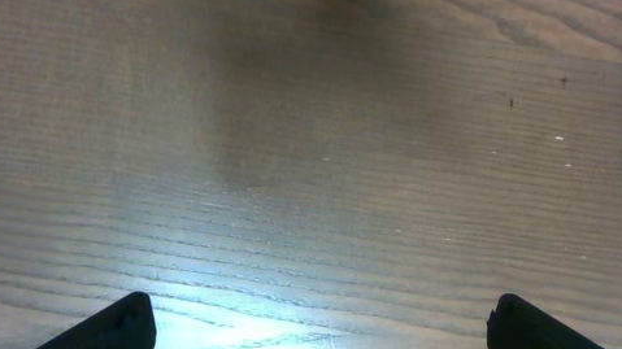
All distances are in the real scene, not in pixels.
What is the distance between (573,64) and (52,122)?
300 millimetres

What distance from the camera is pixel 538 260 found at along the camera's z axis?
10.02 inches

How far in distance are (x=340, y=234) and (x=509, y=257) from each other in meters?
0.105

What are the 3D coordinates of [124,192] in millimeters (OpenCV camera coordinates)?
(-98, 10, 223)

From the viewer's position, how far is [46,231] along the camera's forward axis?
0.219 meters

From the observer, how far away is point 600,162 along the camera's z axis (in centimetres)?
25.8

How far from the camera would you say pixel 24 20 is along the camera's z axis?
215 mm

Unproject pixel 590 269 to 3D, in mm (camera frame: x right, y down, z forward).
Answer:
(175, 59, 259)

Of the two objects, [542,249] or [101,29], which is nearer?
[101,29]

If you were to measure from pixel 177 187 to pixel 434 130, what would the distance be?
0.148 m

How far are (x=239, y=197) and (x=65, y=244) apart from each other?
0.092 m

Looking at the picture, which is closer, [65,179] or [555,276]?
[65,179]

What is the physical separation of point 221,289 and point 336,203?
0.259 ft

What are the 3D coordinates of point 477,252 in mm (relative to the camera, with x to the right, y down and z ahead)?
(99, 46, 249)

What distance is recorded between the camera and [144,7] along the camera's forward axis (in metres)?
0.222

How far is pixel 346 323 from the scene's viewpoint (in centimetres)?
24.0

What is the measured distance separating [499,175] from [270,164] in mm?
136

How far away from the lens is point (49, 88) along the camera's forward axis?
21.7cm

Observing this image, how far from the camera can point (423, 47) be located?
0.242 metres

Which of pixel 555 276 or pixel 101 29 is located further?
pixel 555 276

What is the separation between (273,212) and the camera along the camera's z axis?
234mm
